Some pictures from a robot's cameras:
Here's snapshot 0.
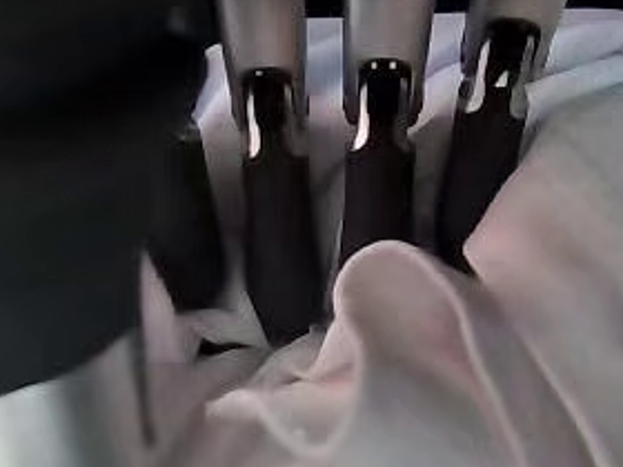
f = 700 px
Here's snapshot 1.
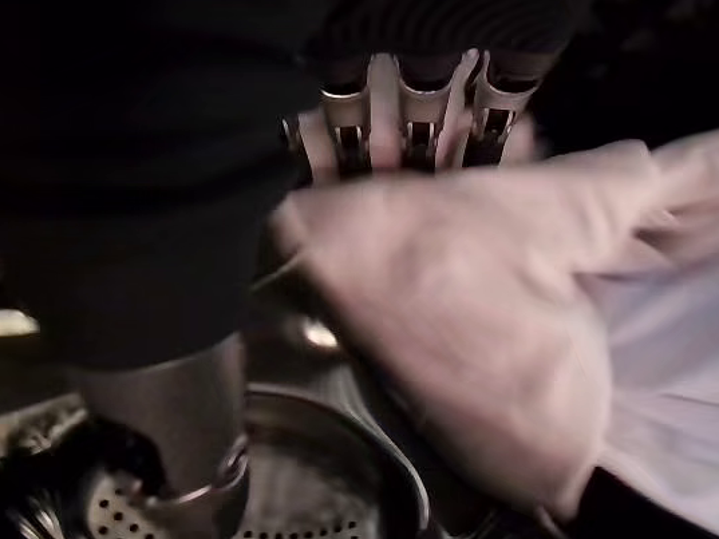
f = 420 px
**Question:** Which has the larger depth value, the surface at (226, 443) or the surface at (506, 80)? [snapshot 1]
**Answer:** Depth comparison of the surface at (226, 443) and the surface at (506, 80): the farther is the surface at (506, 80).

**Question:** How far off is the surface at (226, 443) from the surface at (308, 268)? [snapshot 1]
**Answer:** From the surface at (308, 268) to the surface at (226, 443) it is 5.5 centimetres.

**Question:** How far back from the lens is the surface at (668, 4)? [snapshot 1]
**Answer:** Relative to the camera, the surface at (668, 4) sits at a depth of 13.6 centimetres.

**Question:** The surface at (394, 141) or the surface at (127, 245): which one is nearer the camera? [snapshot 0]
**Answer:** Checking the surface at (394, 141) against the surface at (127, 245), the one with less depth is the surface at (127, 245).

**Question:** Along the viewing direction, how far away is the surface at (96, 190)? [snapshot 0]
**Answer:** The depth of the surface at (96, 190) is 5.7 centimetres.

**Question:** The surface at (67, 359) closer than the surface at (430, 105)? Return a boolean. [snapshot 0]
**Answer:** true

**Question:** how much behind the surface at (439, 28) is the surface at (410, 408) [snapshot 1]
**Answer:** Depth-wise, the surface at (410, 408) exceeds the surface at (439, 28) by 6.4 centimetres.

